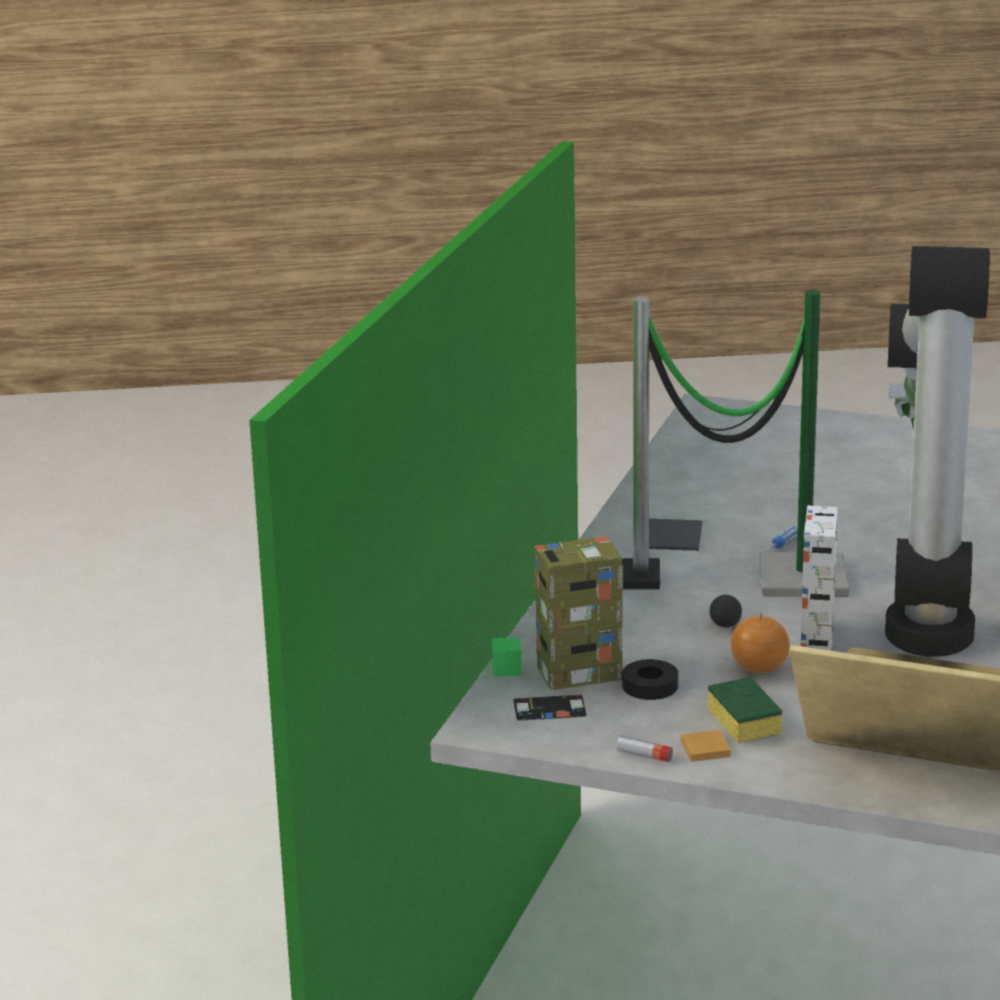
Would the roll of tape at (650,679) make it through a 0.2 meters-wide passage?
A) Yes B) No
A
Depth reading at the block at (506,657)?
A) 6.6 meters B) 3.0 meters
B
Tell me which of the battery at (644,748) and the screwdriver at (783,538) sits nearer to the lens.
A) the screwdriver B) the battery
B
